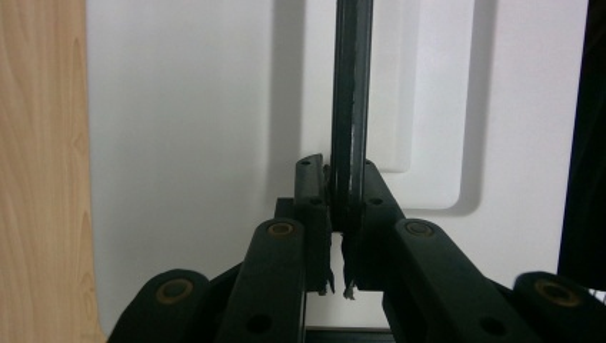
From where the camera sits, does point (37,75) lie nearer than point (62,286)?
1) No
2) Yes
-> 2
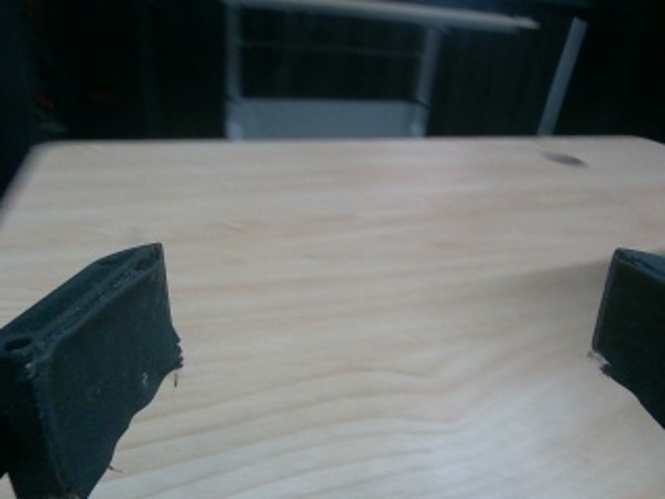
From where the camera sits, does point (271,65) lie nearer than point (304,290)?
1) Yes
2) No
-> 2
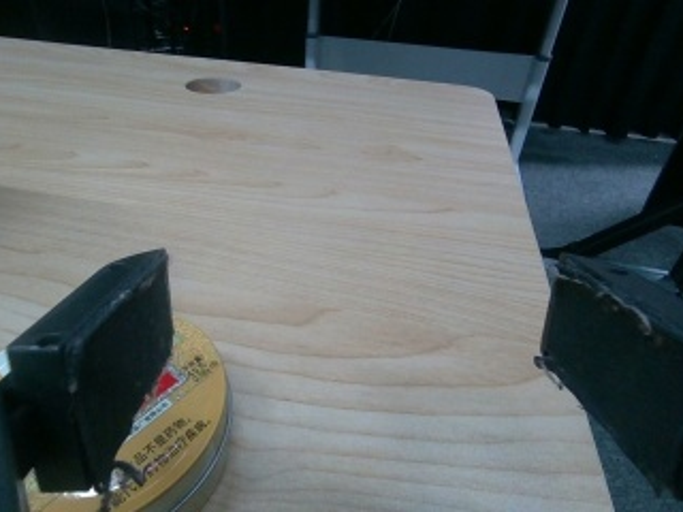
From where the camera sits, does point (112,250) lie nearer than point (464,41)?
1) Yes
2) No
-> 1
